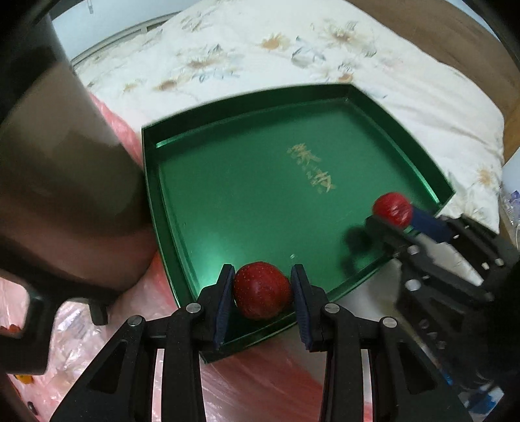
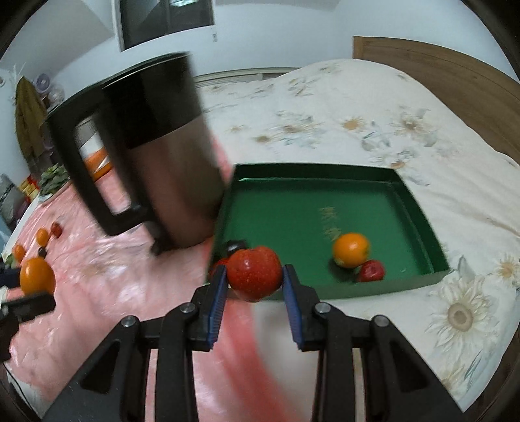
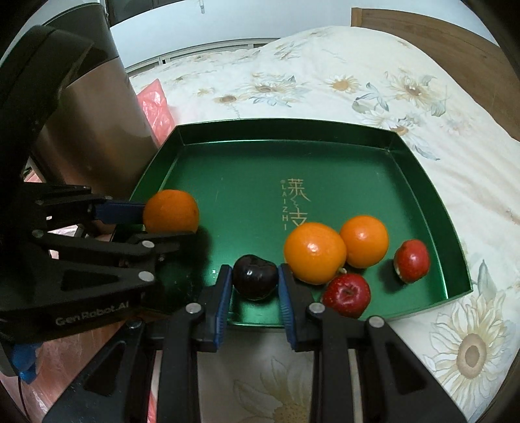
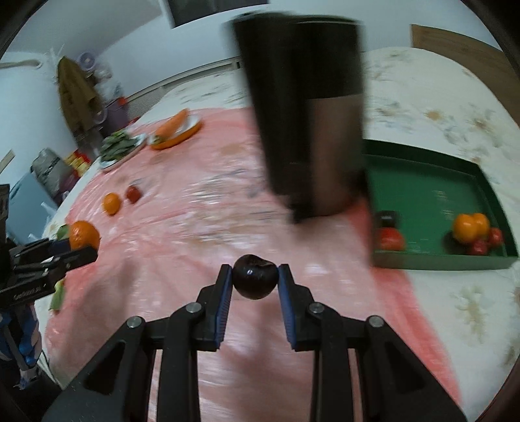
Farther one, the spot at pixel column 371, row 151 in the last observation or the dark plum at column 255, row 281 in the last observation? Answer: the spot at pixel column 371, row 151 in the last observation
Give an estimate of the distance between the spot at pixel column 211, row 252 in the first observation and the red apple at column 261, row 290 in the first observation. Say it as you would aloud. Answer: six centimetres
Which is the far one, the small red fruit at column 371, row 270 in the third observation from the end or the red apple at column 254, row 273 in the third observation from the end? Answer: the small red fruit
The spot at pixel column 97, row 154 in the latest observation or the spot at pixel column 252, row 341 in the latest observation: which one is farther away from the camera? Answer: the spot at pixel column 97, row 154 in the latest observation
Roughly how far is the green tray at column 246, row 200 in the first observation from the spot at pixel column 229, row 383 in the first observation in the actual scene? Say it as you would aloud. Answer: fourteen centimetres
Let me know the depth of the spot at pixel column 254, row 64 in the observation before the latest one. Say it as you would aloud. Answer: fifty-six centimetres
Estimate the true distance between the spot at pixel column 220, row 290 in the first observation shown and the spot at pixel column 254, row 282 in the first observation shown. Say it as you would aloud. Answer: two centimetres
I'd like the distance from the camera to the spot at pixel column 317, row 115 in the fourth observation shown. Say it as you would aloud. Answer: fifteen centimetres
